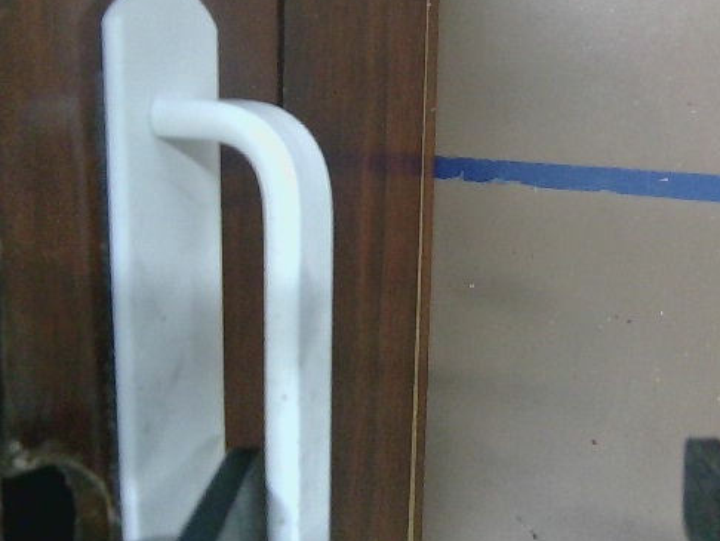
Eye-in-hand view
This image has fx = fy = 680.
sideways alignment to the white handle near (159,34) = left by 2.4 inches
the white handle near (159,34) up/down offset (gripper frame) = up by 3.7 inches
